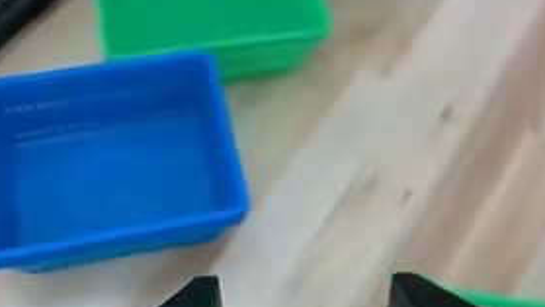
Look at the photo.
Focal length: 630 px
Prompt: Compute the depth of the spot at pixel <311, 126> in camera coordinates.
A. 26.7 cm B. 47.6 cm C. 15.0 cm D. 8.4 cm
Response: B

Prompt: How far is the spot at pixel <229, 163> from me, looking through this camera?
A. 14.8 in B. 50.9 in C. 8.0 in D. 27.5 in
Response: A

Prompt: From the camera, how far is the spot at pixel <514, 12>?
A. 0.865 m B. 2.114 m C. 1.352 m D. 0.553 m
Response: D

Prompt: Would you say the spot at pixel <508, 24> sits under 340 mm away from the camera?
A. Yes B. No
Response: B

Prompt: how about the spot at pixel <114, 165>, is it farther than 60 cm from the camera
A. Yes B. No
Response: B

